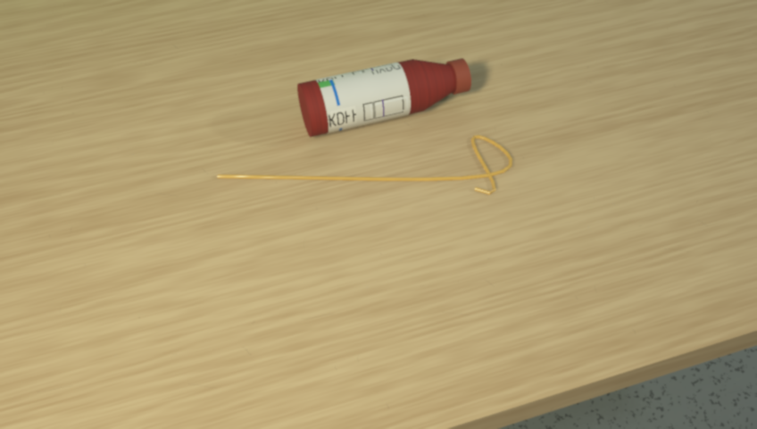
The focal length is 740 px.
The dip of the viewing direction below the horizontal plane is 49°.
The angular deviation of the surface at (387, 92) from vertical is 40°.
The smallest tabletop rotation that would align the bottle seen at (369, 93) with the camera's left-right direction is 18°.
